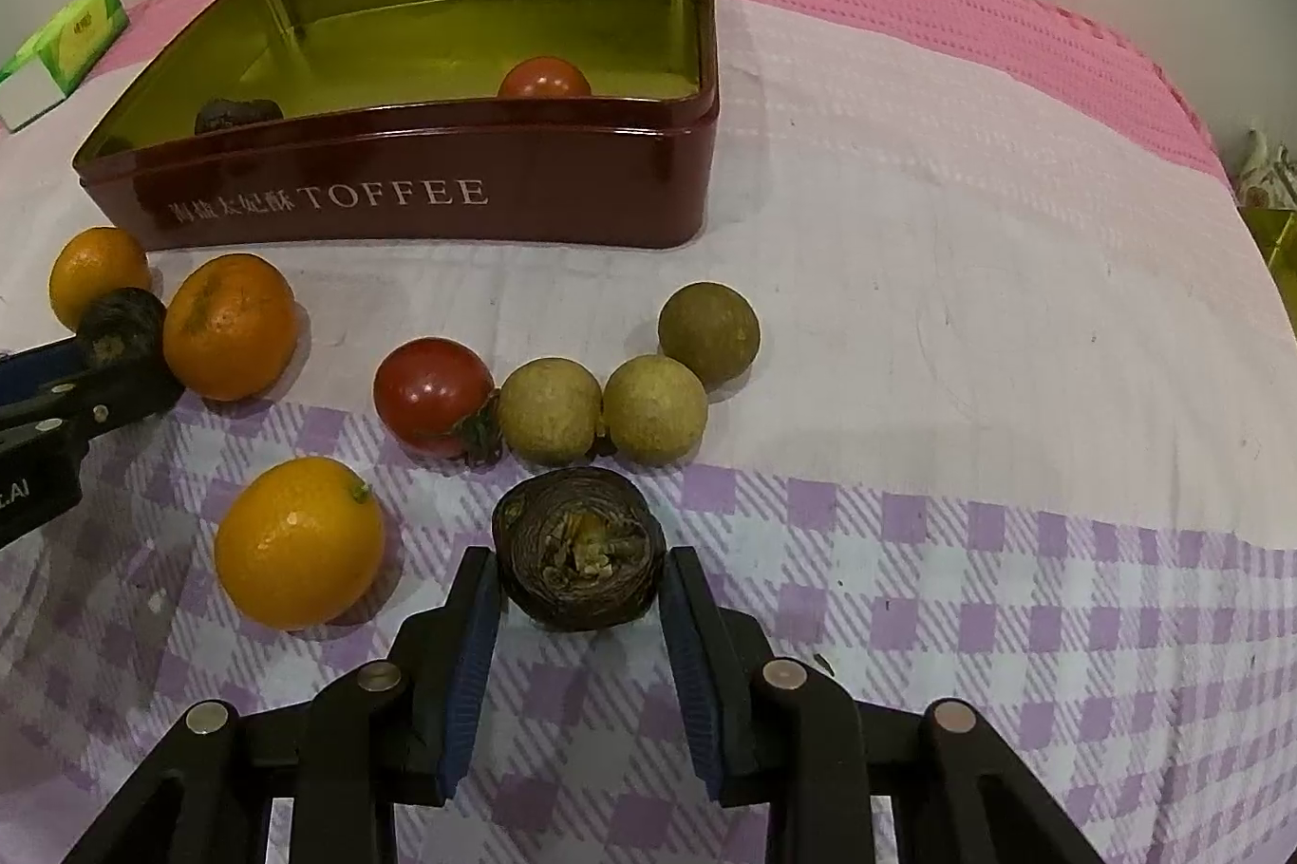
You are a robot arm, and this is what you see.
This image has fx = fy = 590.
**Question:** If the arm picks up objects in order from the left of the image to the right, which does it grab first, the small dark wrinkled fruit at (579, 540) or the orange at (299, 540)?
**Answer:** the orange

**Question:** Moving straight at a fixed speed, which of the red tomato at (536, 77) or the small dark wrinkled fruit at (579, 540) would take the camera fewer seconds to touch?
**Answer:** the small dark wrinkled fruit

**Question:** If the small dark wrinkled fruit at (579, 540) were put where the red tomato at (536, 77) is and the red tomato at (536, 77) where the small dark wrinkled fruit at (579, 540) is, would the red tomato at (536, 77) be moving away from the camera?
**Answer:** no

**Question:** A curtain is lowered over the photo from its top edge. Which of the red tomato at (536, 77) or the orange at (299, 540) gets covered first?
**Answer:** the red tomato

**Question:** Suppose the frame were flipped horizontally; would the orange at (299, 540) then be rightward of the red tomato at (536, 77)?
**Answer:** yes

